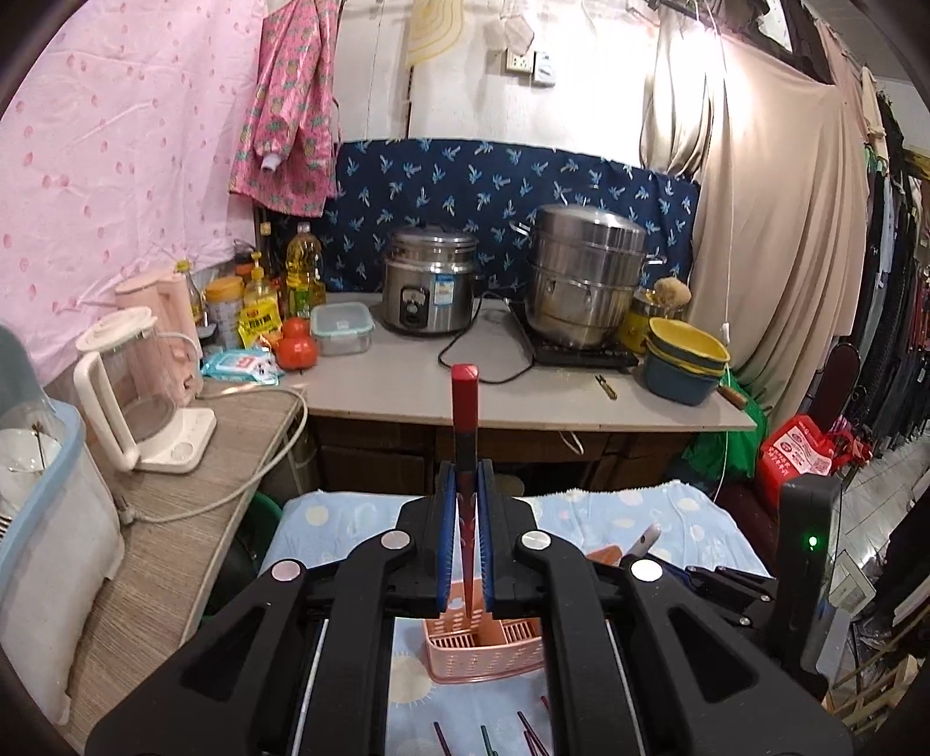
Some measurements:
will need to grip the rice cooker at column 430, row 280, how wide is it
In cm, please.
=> 22.3cm
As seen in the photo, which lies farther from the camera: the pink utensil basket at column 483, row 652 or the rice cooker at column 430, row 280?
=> the rice cooker
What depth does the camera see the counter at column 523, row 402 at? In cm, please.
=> 70.2cm
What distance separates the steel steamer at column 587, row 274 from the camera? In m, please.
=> 0.731m
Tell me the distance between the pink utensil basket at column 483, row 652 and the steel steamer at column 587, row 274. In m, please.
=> 0.723m
